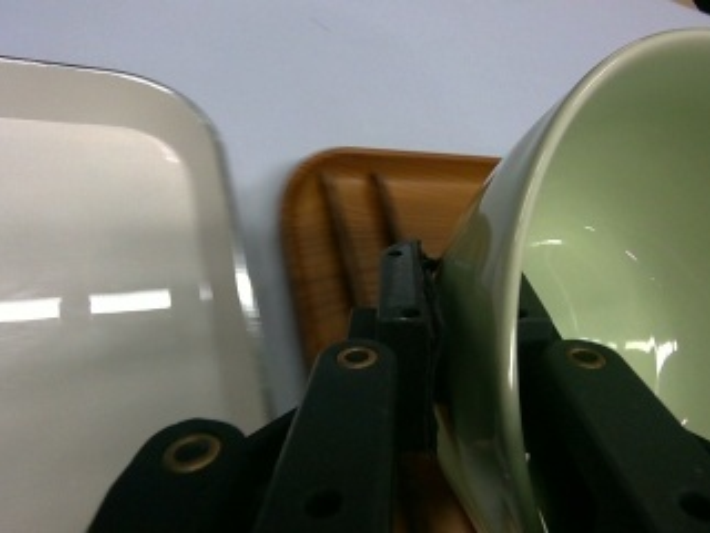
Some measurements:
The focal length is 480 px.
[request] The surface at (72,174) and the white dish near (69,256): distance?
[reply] About 1.1 inches.
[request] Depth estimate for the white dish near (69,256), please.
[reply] About 5.8 inches.
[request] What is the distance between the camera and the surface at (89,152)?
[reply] About 6.4 inches.
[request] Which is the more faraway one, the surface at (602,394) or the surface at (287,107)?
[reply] The surface at (287,107).
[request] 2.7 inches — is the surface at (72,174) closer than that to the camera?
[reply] Nope.
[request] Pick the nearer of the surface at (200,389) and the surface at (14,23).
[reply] The surface at (200,389).
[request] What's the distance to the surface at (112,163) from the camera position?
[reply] About 6.4 inches.
